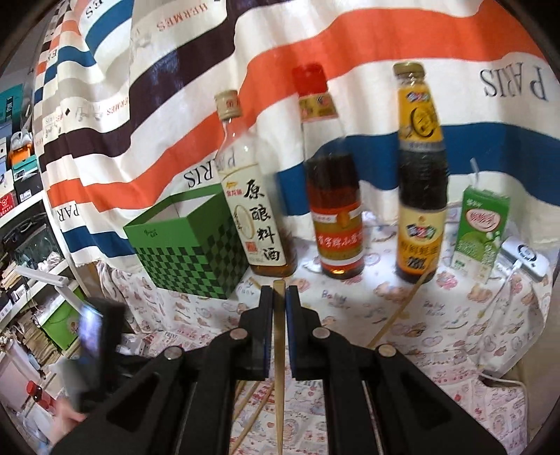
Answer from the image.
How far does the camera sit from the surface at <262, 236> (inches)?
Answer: 10.8 in, roughly.
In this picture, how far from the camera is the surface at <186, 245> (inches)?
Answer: Estimated at 9.9 in.
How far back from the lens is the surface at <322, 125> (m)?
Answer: Somewhere near 0.193 m.
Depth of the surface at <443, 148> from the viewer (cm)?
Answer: Maybe 14.6 cm.
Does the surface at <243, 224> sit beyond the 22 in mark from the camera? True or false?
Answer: false
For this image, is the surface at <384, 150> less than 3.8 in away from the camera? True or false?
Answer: false
